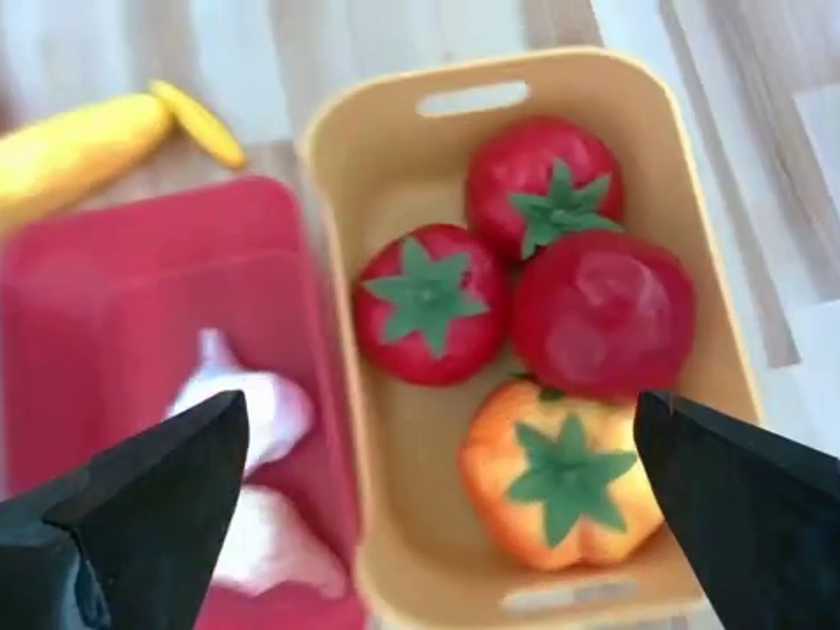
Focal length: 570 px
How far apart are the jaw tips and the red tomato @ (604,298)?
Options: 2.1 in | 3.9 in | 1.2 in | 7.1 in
3.9 in
